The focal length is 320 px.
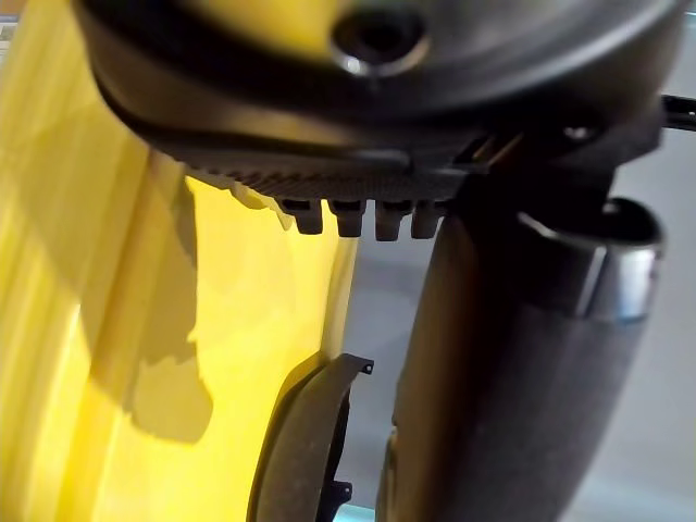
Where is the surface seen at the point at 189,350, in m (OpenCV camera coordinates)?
(-0.064, 0.027, 0.121)

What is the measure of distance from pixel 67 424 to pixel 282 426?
16.6 cm

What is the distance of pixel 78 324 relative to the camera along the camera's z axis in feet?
0.248

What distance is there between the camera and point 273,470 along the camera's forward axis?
0.207m

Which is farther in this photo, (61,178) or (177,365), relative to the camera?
(177,365)

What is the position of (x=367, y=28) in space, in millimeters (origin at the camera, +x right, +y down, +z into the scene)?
(1, -30, 38)

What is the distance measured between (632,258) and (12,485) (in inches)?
4.87

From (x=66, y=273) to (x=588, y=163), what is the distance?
0.107m

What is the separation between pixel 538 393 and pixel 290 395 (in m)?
0.228

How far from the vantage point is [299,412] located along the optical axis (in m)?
0.232

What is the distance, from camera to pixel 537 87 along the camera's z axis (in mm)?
40

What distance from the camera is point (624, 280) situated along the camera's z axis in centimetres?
4.1

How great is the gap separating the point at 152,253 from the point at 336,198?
0.193ft

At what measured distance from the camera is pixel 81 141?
75 mm

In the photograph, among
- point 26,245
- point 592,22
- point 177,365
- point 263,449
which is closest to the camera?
point 592,22

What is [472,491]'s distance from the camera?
2.20 inches

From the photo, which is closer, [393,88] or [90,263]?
[393,88]

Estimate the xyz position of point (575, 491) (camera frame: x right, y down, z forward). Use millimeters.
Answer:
(36, 36, 54)

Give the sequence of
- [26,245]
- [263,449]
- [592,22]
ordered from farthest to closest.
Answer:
1. [263,449]
2. [26,245]
3. [592,22]

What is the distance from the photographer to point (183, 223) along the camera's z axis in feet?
0.351

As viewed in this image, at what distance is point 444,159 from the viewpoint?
5.1cm

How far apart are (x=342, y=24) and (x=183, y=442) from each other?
0.141 m

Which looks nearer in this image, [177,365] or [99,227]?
[99,227]
